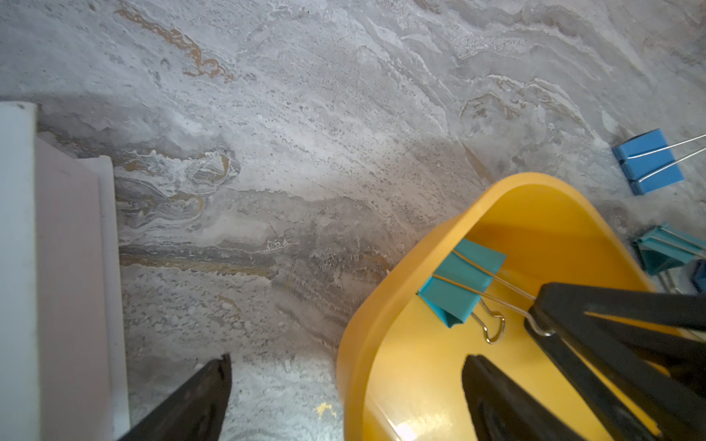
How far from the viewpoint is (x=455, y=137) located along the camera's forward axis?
0.617 feet

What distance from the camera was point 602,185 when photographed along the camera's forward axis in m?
0.224

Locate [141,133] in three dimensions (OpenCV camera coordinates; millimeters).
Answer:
(-111, -45, 133)

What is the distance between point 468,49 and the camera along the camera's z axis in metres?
0.207

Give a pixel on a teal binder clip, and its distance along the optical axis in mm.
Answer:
[463,281], 143 mm

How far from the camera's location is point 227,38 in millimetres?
153

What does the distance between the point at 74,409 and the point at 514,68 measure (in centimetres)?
33.5

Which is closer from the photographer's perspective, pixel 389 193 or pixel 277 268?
pixel 277 268

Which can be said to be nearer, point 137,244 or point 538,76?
point 137,244

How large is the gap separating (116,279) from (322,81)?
156 mm

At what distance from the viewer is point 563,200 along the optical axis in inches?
4.54

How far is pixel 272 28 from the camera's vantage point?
162mm

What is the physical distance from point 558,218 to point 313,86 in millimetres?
158

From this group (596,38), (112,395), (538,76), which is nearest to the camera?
(112,395)

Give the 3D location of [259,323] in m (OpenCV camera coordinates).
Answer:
(-0.048, 0.051, 0.133)

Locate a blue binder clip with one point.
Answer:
[647,162]

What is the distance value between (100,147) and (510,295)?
26.1cm

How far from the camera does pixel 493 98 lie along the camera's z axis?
8.08 inches

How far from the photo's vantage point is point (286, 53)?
0.162 meters
